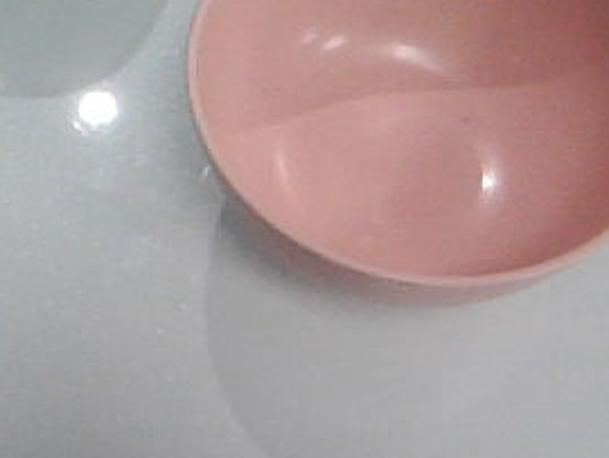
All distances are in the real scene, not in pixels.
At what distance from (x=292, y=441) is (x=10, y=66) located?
6.30 inches

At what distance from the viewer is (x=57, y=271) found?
339 mm

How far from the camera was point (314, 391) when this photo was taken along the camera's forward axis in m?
0.33

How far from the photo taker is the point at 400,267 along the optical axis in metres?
0.34

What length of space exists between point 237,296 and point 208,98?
2.42 inches

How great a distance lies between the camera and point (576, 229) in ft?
1.04

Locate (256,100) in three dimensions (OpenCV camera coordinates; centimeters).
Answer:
(-1.5, -4.1, 35.3)

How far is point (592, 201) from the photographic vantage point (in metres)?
0.32

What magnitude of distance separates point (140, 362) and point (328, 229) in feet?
0.23

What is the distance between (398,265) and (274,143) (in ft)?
0.18

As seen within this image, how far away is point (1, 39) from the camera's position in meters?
0.38

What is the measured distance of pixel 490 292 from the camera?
0.30 m

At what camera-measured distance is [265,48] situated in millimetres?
351

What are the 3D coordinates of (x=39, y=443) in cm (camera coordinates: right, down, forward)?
(-7.6, 6.2, 31.3)

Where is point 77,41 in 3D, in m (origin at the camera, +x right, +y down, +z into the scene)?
(-0.078, -0.065, 0.380)

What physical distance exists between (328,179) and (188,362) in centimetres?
7.2

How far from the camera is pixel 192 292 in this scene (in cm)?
34.1

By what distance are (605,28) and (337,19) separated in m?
0.08
